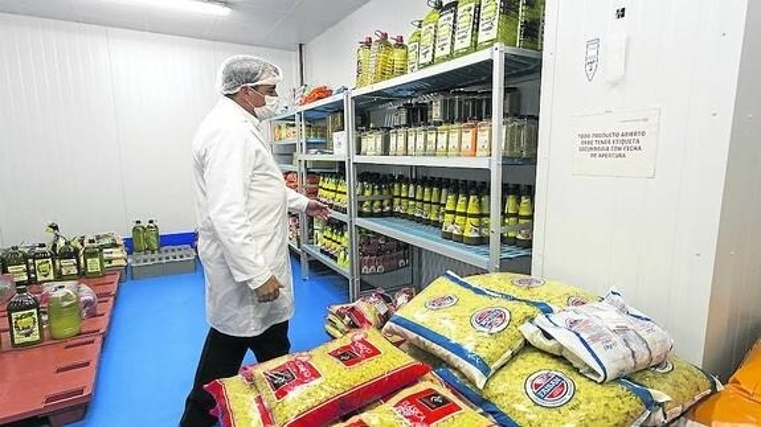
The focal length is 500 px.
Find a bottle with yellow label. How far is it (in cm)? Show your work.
Pixel: (526, 218)
Endpoints: (524, 246), (527, 185)
Size in pixels = √((527 − 524)² + (246 − 185)²) = 61 px
Actual size ≈ 27.5 cm
Distance = focal length × actual size ÷ size in pixels = 500 × 27.5 ÷ 61 = 225.4 cm
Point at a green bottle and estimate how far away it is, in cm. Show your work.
Pixel: (24, 319)
Endpoints: (20, 283), (27, 345)
Size in pixels = √((27 − 20)² + (345 − 283)²) = 62 px
Actual size ≈ 35.8 cm
Distance = focal length × actual size ÷ size in pixels = 500 × 35.8 ÷ 62 = 288.7 cm
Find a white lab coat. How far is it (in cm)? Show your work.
Pixel: (241, 221)
Endpoints: (230, 99), (252, 335)
Size in pixels = √((252 − 230)² + (335 − 99)²) = 237 px
Actual size ≈ 101.4 cm
Distance = focal length × actual size ÷ size in pixels = 500 × 101.4 ÷ 237 = 213.9 cm
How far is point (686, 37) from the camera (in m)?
1.507
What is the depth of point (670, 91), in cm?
155.2
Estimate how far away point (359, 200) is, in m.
3.380
